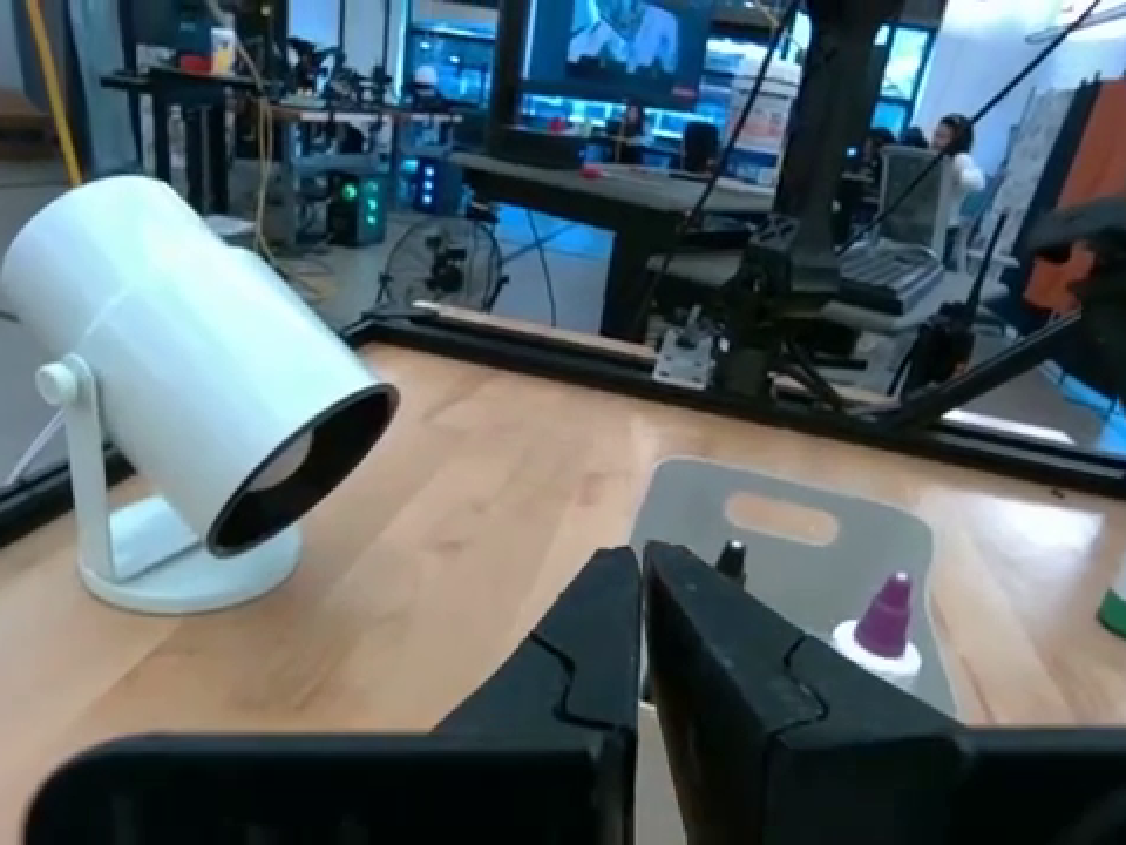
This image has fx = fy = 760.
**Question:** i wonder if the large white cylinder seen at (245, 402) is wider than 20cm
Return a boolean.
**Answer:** False

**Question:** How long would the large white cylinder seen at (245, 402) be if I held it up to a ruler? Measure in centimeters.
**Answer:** 17.3

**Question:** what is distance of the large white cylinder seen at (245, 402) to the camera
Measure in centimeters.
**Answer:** 30.8

